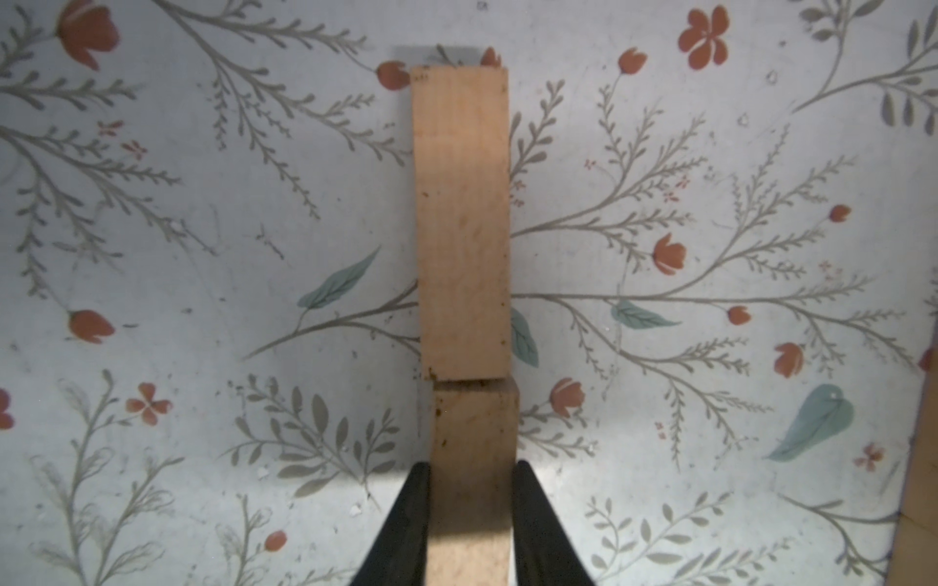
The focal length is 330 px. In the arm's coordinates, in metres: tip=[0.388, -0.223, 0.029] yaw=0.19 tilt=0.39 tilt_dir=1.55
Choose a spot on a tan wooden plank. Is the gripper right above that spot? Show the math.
Tan wooden plank: at (460, 96)
Going straight down, the gripper lands at: (469, 477)
Offset right in the picture ≈ -0.002 m
Offset up in the picture ≈ 0.096 m
Picture right, in the arm's axes = (cos(yaw), sin(yaw)) = (cos(0.19), sin(0.19)) = (0.982, 0.189)
Picture up, in the arm's axes = (-sin(yaw), cos(yaw)) = (-0.189, 0.982)
Move = offset right · picture right + offset up · picture up = -0.002 · (0.982, 0.189) + 0.096 · (-0.189, 0.982) = (-0.020, 0.094) m
New position = tip + move = (0.388, -0.223) + (-0.020, 0.094) = (0.368, -0.129) m
Length of the move = √((-0.020)² + 0.094²) = 0.096 m
Lined up (within 0.02 m)? 0.096 ≥ 0.02, so no
